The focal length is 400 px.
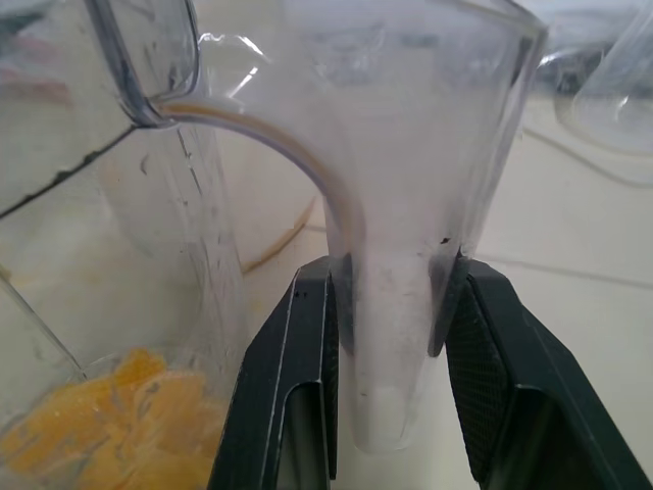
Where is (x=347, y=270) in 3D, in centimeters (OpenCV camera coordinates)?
(0.5, 0.5, 7.8)

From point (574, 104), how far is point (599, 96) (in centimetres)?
2.3

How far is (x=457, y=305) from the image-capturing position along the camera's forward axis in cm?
7.9

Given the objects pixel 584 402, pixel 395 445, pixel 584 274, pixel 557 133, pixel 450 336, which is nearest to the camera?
pixel 584 402

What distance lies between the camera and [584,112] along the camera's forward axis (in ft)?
1.193

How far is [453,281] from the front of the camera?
77 mm

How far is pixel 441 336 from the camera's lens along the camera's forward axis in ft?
0.277

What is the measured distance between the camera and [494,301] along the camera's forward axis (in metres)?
0.071

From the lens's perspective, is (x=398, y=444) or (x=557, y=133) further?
(x=557, y=133)

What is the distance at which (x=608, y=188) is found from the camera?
292 millimetres

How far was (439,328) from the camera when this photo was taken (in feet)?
0.271

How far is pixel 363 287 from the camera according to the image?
77mm

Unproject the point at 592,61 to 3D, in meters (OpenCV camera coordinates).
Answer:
(0.249, -0.169, 0.371)

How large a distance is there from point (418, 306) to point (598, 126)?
1.210 feet

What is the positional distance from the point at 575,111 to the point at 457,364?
15.10 inches

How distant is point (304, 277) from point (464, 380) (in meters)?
0.035

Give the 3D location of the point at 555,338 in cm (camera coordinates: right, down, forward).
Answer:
(3.8, 1.5, 6.6)

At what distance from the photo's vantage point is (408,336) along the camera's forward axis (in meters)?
0.082

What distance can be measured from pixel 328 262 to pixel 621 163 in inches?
13.24

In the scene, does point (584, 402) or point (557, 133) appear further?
point (557, 133)

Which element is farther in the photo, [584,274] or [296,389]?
[584,274]

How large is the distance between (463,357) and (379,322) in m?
0.017

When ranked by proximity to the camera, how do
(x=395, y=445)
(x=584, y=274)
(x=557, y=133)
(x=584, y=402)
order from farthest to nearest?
1. (x=557, y=133)
2. (x=584, y=274)
3. (x=395, y=445)
4. (x=584, y=402)
